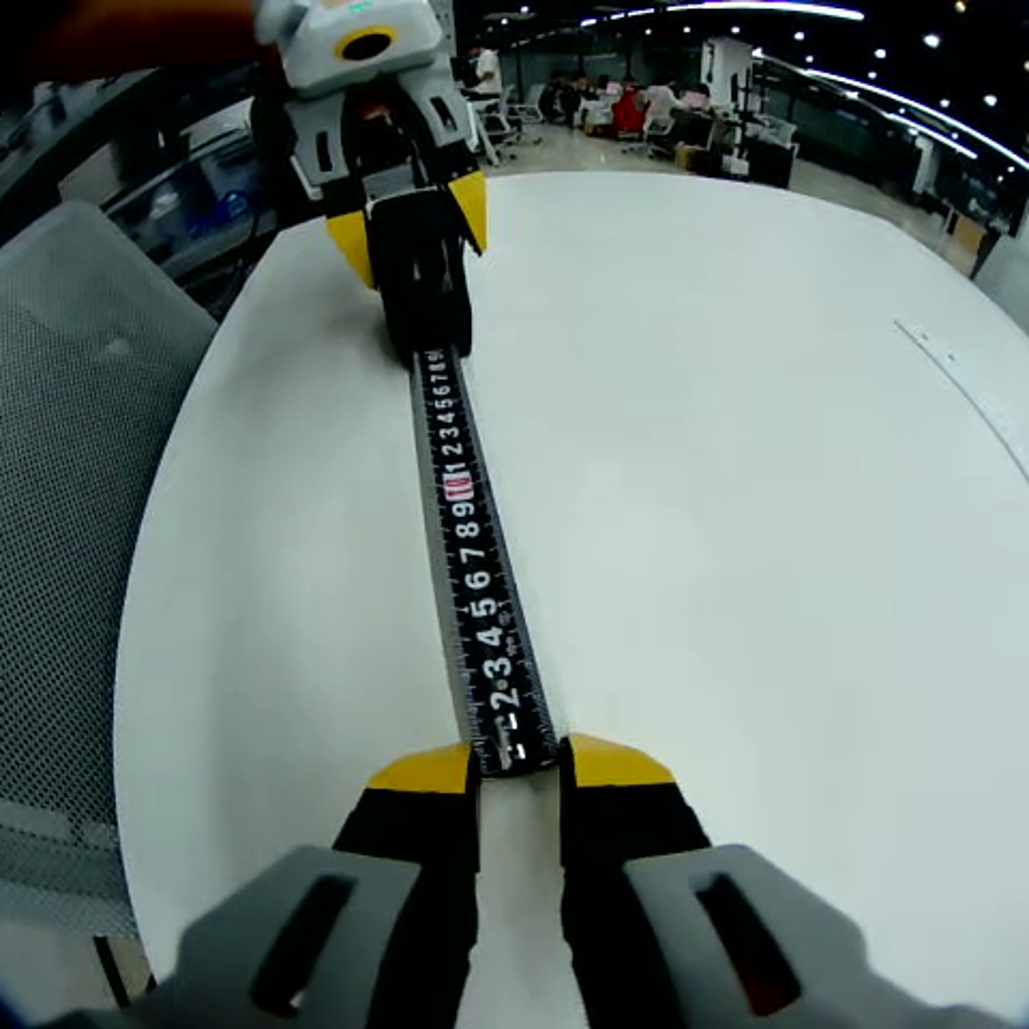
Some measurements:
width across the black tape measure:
24 millimeters
